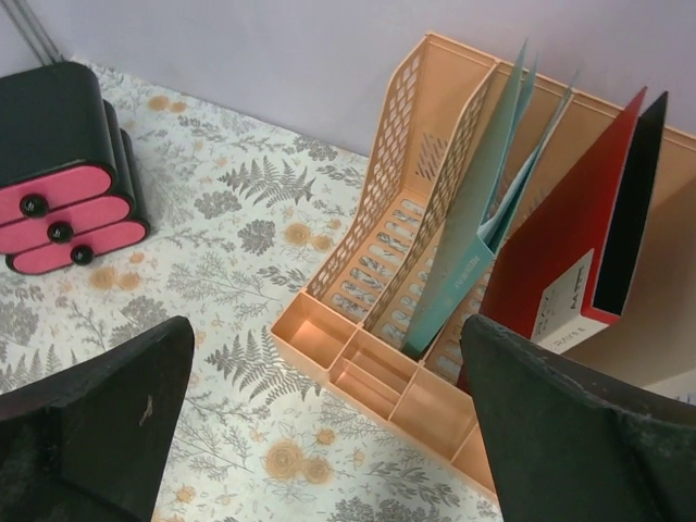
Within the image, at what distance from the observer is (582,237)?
14.88 inches

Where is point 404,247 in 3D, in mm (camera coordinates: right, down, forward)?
(80, -20, 691)

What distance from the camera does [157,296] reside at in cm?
65.1

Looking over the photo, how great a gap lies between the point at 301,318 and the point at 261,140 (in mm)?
344

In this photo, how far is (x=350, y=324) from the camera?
1.776 feet

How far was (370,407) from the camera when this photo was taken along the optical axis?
1.797ft

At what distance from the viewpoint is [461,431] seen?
0.542 m

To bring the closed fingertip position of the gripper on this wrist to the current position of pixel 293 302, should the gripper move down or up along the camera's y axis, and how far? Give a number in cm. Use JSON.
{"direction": "down", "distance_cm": 3.0}

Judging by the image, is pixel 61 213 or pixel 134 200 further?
pixel 134 200

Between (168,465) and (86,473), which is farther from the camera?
(168,465)

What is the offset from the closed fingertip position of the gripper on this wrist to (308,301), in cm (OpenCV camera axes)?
(-4.2, 2.9, 41.4)

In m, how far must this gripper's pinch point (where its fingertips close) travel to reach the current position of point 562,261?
0.310

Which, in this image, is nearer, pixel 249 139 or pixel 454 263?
pixel 454 263

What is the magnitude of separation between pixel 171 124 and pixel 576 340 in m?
0.728

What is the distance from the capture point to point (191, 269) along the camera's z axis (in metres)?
0.672

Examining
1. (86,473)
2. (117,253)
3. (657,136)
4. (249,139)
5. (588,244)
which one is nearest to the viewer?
(86,473)

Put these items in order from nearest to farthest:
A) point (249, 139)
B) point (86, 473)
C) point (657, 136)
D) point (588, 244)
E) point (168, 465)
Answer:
point (86, 473), point (588, 244), point (657, 136), point (168, 465), point (249, 139)

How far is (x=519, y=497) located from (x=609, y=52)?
52.8cm

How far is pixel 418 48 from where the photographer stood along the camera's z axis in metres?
0.490

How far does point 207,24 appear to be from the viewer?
685 mm

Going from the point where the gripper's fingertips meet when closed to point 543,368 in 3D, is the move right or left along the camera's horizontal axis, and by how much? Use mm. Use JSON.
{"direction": "right", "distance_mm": 46}

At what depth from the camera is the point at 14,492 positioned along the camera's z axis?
64 mm

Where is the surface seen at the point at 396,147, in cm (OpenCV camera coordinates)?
(6.0, -14.3, 59.6)

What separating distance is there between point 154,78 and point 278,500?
74.2 centimetres

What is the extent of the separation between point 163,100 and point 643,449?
0.920 m

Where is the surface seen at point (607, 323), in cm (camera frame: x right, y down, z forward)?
(17.1, 4.1, 31.6)
